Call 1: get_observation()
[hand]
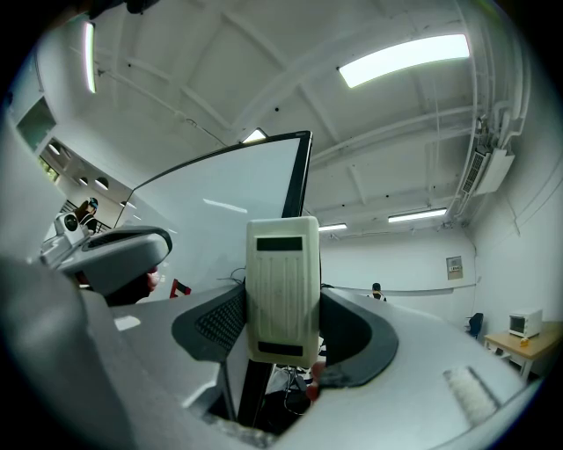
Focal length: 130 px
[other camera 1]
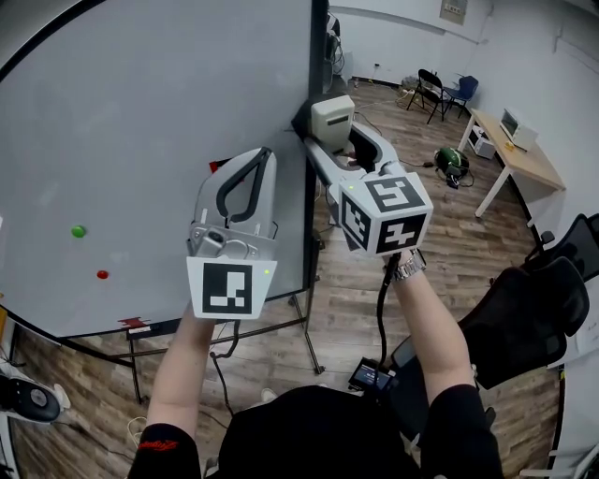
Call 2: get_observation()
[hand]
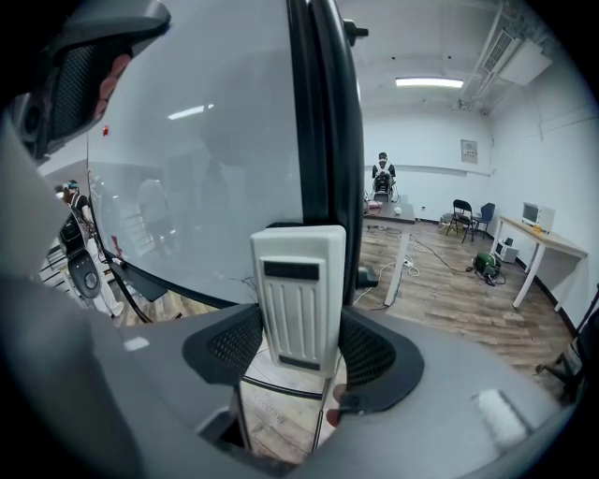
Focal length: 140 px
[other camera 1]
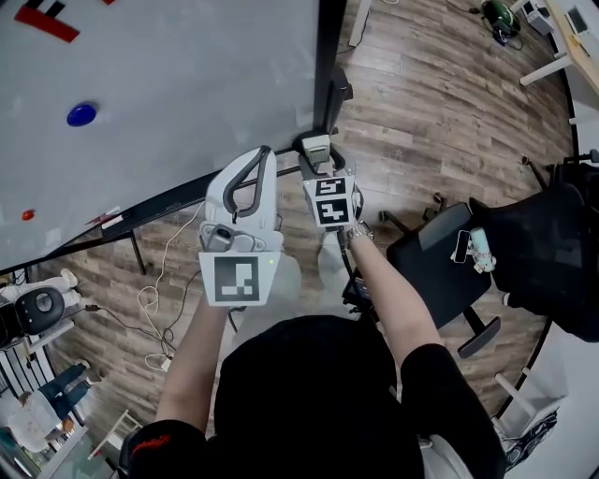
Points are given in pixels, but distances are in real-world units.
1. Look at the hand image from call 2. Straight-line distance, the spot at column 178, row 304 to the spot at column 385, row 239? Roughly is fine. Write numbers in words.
Three hundred seventeen centimetres
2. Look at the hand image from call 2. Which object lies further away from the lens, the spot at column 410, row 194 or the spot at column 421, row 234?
The spot at column 410, row 194
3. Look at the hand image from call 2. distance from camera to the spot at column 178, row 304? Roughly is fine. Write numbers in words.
One hundred nineteen centimetres
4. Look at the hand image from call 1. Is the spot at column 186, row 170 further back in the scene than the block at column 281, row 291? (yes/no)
Yes
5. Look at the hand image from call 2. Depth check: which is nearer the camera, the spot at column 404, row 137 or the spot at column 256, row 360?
The spot at column 256, row 360
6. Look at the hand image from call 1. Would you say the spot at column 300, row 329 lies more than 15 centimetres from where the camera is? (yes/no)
No
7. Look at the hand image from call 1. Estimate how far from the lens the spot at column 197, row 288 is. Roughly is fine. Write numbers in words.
Fifteen centimetres
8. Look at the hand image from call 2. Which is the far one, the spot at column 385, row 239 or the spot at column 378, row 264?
The spot at column 385, row 239
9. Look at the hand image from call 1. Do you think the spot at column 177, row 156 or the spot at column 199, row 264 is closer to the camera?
The spot at column 199, row 264
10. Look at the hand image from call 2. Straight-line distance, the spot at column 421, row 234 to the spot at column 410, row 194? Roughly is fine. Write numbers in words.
One hundred thirty-eight centimetres
